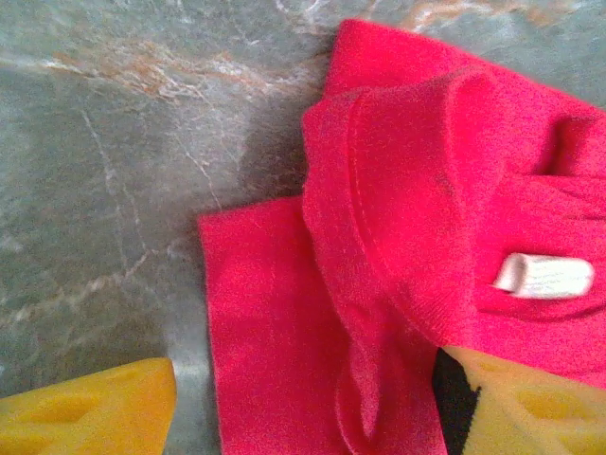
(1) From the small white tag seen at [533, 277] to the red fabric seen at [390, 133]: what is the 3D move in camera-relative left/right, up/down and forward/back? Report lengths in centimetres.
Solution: 5.9 cm to the left, 3.5 cm up, 4.6 cm back
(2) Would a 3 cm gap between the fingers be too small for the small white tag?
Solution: no
